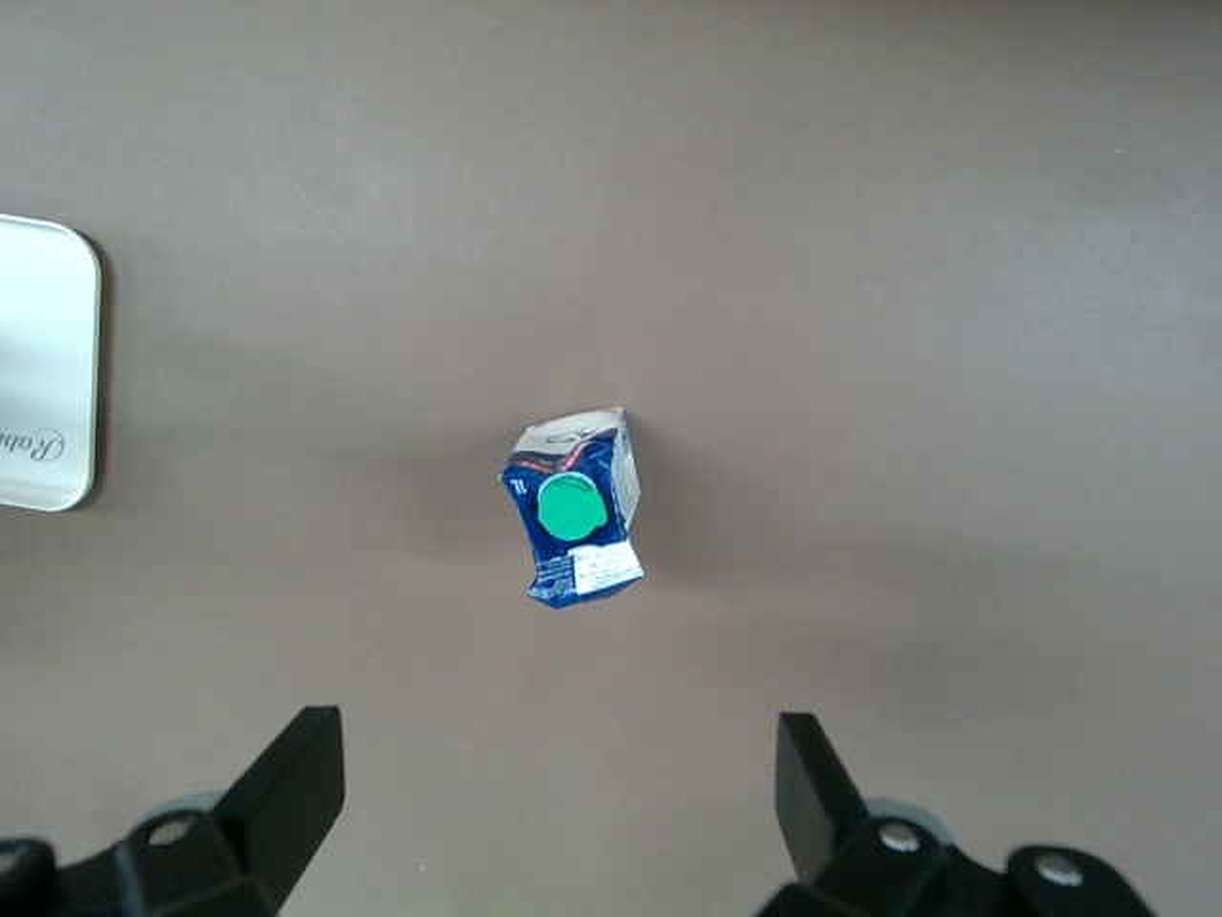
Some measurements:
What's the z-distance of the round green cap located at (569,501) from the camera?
It's roughly 36.7 centimetres from the lens.
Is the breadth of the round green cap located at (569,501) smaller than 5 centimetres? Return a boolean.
True
